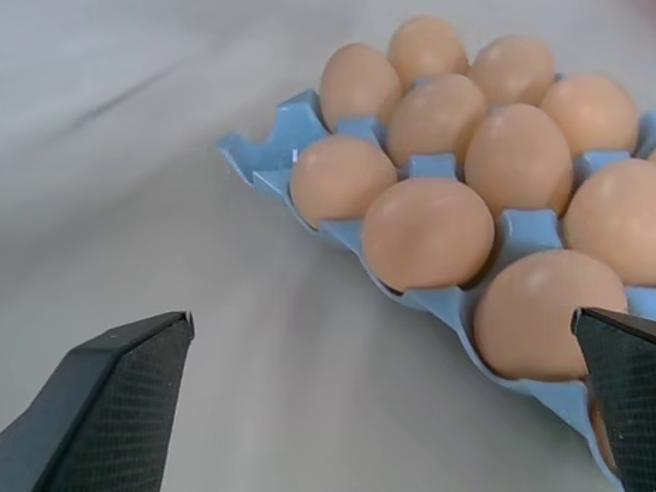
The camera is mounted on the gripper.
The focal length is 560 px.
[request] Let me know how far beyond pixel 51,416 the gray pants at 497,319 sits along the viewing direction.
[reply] I can't see the gray pants here.
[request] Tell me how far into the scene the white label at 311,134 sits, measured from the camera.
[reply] I can't see the white label here.
